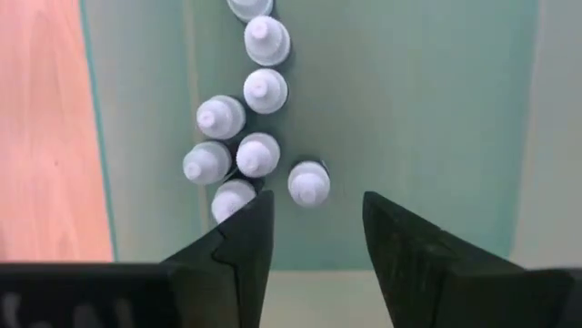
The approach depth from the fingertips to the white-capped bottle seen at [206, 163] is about 1 centimetre.
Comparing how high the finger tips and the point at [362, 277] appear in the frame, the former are higher.
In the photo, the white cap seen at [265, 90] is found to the left of the gripper.
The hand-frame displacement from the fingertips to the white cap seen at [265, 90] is 1.9 cm left, 4.3 cm up and 1.7 cm forward.
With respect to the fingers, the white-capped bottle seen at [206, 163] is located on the left.
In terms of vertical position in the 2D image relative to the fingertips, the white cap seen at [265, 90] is further up.
